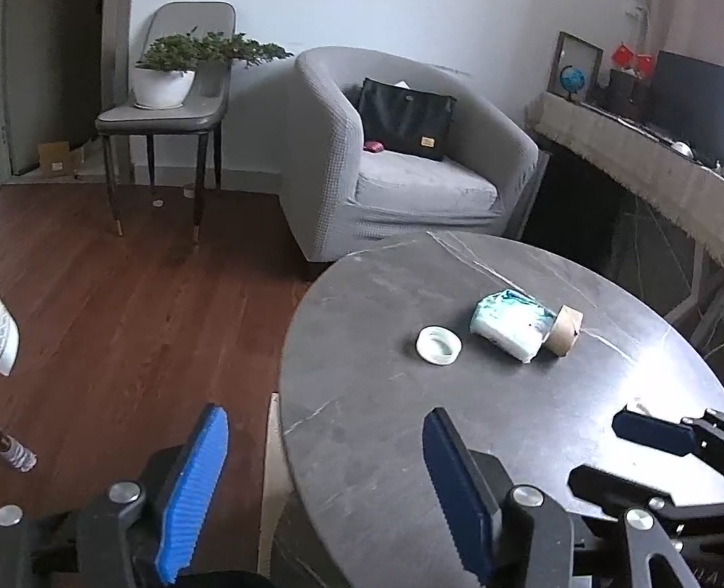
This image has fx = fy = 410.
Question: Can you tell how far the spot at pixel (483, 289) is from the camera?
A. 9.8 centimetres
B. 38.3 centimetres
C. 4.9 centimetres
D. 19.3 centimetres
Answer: B.

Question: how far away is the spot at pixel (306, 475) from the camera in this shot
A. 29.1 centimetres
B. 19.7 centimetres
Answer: B.

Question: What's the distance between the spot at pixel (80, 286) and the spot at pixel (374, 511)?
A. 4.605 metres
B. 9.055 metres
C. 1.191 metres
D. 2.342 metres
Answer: C.

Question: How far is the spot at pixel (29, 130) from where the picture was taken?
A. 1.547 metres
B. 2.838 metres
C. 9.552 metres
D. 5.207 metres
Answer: A.

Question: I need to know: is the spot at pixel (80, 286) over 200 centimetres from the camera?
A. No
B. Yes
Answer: A.

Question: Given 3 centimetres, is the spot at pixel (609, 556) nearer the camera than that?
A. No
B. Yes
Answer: A.

